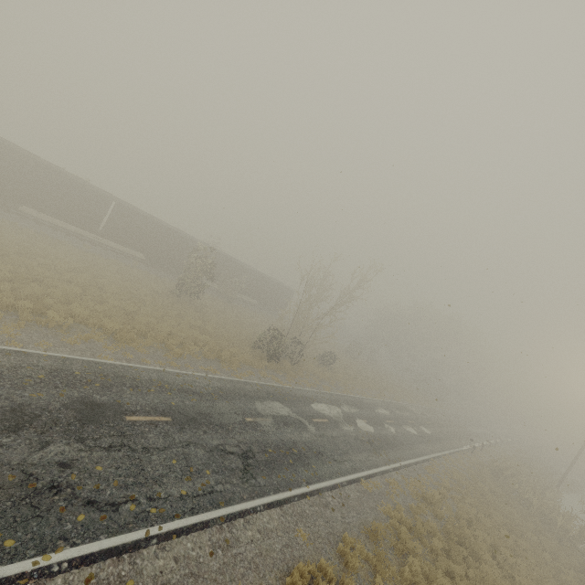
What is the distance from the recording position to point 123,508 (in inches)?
263

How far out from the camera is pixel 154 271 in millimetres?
31469

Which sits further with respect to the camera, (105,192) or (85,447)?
(105,192)

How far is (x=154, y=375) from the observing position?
1259cm

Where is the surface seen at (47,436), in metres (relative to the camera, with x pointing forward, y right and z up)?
(7.29, -6.10, -3.59)

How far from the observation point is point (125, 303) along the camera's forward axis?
19.2 meters

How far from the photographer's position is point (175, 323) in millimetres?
19969

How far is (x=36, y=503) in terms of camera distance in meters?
5.88

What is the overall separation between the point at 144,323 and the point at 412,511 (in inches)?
662

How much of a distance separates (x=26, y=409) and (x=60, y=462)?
6.54 feet

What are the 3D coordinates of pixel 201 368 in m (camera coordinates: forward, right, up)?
(15.93, -4.95, -4.16)

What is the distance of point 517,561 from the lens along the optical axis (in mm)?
13578

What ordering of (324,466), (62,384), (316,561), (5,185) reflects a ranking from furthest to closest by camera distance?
1. (5,185)
2. (324,466)
3. (62,384)
4. (316,561)

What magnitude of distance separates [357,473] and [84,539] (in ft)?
37.0

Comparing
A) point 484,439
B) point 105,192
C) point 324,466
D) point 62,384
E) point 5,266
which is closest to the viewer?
point 62,384

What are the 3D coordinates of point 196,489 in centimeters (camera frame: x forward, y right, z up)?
(819, -267, -551)

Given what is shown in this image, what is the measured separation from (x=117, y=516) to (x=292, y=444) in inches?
304

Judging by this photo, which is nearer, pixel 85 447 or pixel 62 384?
pixel 85 447

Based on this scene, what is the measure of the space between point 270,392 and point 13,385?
1156cm

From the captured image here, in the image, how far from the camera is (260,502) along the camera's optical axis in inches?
355

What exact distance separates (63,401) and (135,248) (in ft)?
78.4

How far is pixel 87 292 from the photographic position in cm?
1744

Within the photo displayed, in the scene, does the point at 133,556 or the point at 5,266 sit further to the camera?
the point at 5,266
